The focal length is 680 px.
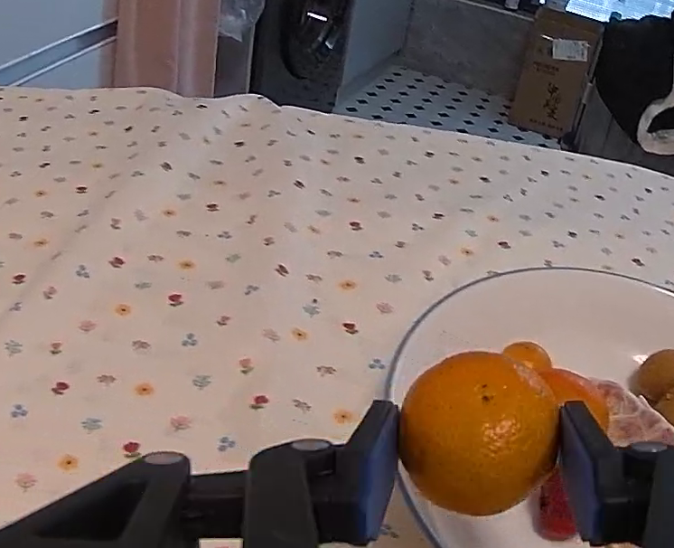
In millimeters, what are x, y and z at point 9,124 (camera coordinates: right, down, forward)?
(-244, -104, 442)

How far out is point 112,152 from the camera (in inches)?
16.77

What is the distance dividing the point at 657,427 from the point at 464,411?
0.495ft

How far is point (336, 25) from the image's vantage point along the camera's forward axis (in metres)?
1.98

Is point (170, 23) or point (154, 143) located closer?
point (154, 143)

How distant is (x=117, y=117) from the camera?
0.47 metres

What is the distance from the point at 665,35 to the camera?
3.437ft

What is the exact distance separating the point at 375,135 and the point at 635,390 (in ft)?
0.92

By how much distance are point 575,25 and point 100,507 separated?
2.53 meters

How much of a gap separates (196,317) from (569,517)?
0.18 metres

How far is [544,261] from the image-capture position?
381 millimetres

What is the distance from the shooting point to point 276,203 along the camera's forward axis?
383 mm

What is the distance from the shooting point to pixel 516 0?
8.213 feet

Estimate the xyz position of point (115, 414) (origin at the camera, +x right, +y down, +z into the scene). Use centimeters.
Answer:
(-9.1, 5.5, 25.7)

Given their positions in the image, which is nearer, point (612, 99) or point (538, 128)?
point (612, 99)

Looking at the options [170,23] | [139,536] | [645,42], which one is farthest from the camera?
[170,23]

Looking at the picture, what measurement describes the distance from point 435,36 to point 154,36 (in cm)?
177.7

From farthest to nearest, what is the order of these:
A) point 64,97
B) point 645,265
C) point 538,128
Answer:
1. point 538,128
2. point 64,97
3. point 645,265

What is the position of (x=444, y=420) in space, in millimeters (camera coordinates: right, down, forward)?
(22, 30, 135)

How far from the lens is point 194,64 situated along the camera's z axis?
50.33 inches

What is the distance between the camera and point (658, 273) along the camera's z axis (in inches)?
15.07

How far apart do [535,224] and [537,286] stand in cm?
12.9

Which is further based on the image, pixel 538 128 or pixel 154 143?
pixel 538 128
